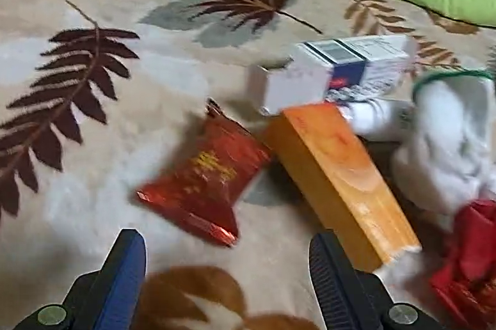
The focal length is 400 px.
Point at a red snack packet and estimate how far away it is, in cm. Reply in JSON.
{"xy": [197, 197], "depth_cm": 18.6}
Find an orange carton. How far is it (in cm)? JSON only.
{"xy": [314, 142], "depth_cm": 20.9}
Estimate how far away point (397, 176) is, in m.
0.24
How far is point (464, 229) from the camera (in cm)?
19.7
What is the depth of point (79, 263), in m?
0.17
